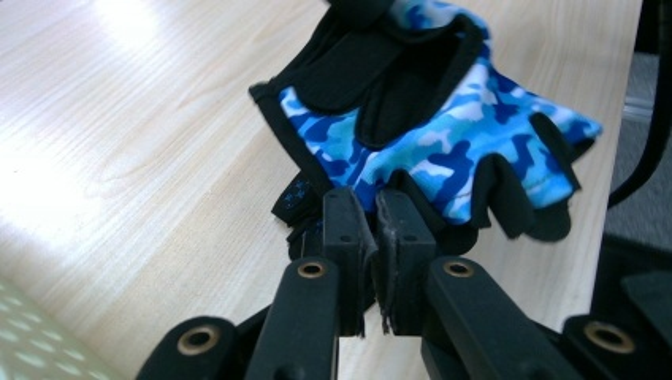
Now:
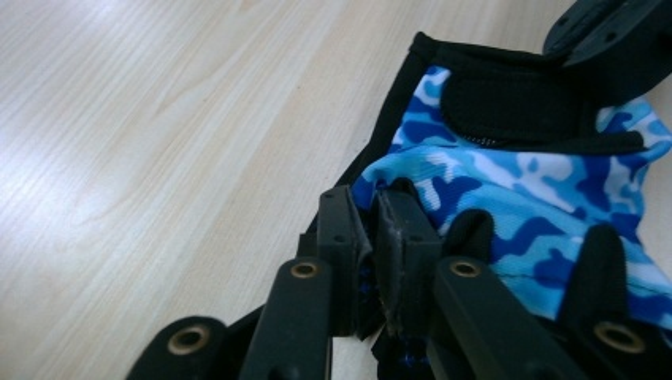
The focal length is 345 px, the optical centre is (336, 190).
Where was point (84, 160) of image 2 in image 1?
[115, 136]
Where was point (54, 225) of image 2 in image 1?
[84, 180]
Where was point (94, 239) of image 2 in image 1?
[115, 192]
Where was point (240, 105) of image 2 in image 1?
[244, 107]
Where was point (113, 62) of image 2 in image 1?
[148, 68]
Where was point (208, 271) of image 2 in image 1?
[202, 220]
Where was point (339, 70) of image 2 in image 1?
hidden
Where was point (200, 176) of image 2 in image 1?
[206, 154]
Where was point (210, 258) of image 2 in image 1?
[204, 211]
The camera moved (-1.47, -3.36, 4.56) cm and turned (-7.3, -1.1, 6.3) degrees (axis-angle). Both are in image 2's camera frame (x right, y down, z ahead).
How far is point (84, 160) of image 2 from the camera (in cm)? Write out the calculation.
Same point in image 1: (115, 136)
Lens distortion: small
Corrected for the turn = (115, 136) rotated by (7.3, 1.1, -6.3) degrees = (112, 116)
Disparity in y = 116 - 160 = -44 px
Pixels from centre = 116 - 190 = -74 px
Depth = (focal length · move down - pixels from centre · move ahead) / disparity = (345 · (-3.36) - (-74) · 4.56) / (-44) = (-1159.2 - (-337.44)) / (-44) = -821.76 / (-44) = 18.7 cm
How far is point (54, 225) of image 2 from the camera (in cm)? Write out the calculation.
Same point in image 1: (84, 180)
Lens distortion: small
Corrected for the turn = (84, 180) rotated by (7.3, 1.1, -6.3) degrees = (90, 163)
Disparity in y = 163 - 225 = -62 px
Pixels from centre = 163 - 190 = -27 px
Depth = (focal length · move down - pixels from centre · move ahead) / disparity = (345 · (-3.36) - (-27) · 4.56) / (-62) = (-1159.2 - (-123.12)) / (-62) = -1036.08 / (-62) = 16.7 cm
